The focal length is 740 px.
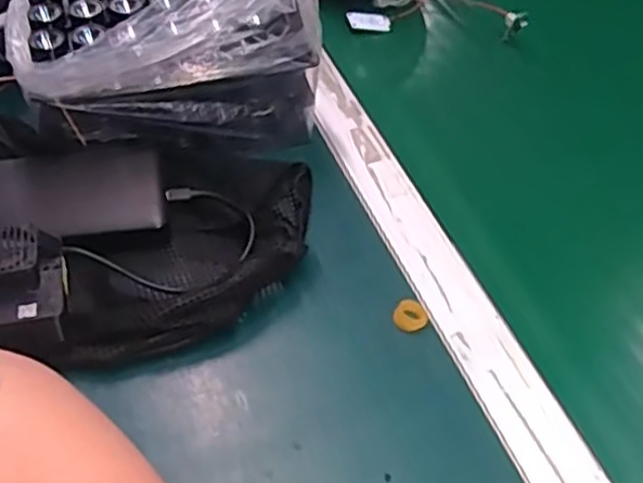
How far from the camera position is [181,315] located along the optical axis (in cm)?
41.5

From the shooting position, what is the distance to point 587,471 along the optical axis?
406mm

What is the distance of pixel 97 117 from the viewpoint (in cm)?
48.5

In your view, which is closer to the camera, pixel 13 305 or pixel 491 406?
pixel 13 305

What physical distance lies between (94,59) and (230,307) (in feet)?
0.576

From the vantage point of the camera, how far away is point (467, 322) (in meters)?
0.464

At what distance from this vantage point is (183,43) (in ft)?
1.526

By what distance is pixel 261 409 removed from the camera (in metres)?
0.413

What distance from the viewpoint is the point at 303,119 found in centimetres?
54.5

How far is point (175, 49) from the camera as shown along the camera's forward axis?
1.526 feet

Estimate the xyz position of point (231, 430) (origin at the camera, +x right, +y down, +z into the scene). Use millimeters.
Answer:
(-51, 103, 402)

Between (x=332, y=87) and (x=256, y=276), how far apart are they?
227 millimetres

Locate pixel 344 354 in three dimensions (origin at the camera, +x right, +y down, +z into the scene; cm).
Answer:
(1.1, 6.7, 44.5)

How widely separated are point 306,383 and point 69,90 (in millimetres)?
236

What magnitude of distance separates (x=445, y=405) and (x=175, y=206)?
0.210 metres

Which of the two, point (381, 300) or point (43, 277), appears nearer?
point (43, 277)

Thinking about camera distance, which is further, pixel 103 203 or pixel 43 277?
pixel 103 203

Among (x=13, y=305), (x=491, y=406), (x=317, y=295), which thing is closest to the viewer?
(x=13, y=305)

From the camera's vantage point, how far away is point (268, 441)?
40.1 cm

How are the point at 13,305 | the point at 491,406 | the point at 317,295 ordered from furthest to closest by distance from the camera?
the point at 317,295 > the point at 491,406 > the point at 13,305

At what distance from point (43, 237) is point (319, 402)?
0.612 feet

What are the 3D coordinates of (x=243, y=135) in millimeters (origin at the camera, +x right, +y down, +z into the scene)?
(-59, -76, 530)

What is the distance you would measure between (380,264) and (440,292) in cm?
4.1
